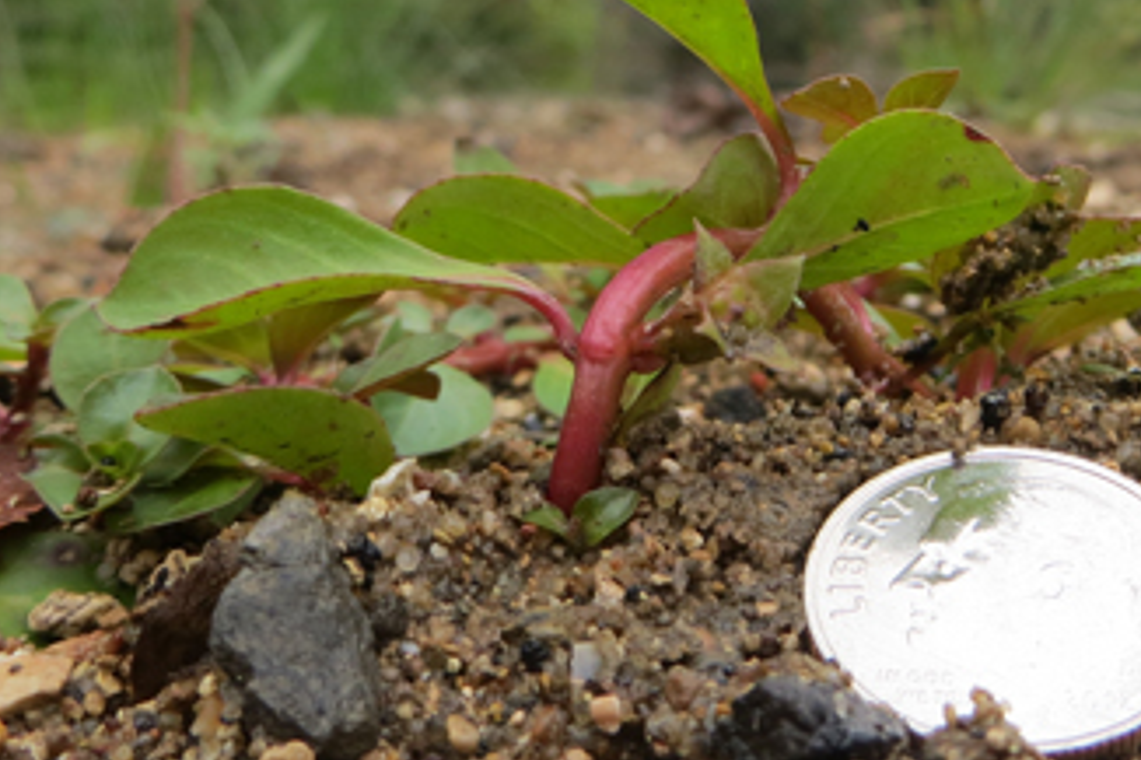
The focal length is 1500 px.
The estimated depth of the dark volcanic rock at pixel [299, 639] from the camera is 6.6 centimetres.
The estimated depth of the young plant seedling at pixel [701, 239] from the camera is 7.1 centimetres.
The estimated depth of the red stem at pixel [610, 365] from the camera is 7.4 centimetres.
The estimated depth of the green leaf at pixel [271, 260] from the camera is 6.8 centimetres.
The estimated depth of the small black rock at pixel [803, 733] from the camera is 6.1 centimetres.
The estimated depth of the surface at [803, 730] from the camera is 6.1 centimetres.
